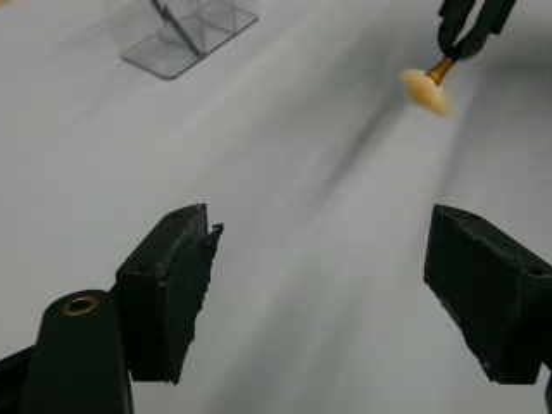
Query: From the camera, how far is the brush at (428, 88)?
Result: Around 0.165 m.
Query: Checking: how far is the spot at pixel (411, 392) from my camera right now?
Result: The depth is 0.176 m.
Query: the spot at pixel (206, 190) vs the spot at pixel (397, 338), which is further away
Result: The spot at pixel (206, 190) is farther.
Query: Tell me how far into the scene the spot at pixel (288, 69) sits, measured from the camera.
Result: That's 0.313 m.
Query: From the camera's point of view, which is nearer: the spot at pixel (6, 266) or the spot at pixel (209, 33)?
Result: Looks like the spot at pixel (6, 266).
